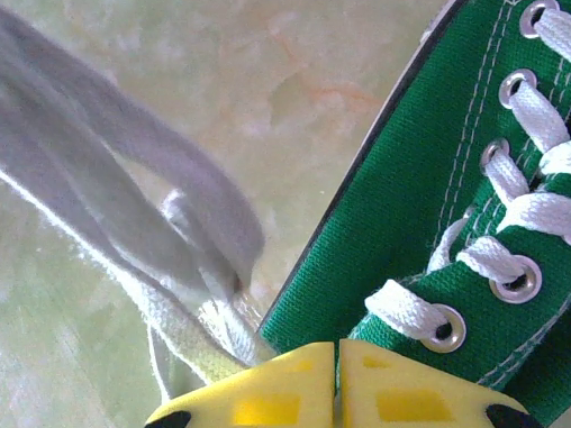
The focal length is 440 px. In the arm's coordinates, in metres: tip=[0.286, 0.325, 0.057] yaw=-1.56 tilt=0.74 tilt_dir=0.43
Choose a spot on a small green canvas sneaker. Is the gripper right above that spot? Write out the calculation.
Small green canvas sneaker: at (499, 239)
Spot straight below the gripper: (386, 340)
Offset right in the picture ≈ 0.034 m
Offset up in the picture ≈ 0.024 m
Picture right, in the arm's axes = (cos(yaw), sin(yaw)) = (cos(-1.56), sin(-1.56)) = (0.011, -1.000)
Picture up, in the arm's axes = (-sin(yaw), cos(yaw)) = (1.000, 0.011)
Move = offset right · picture right + offset up · picture up = 0.034 · (0.011, -1.000) + 0.024 · (1.000, 0.011) = (0.024, -0.034) m
New position = tip + move = (0.286, 0.325) + (0.024, -0.034) = (0.310, 0.291) m
Length of the move = √(0.024² + (-0.034)²) = 0.042 m
Lined up (within 0.02 m)? 0.042 ≥ 0.02, so no
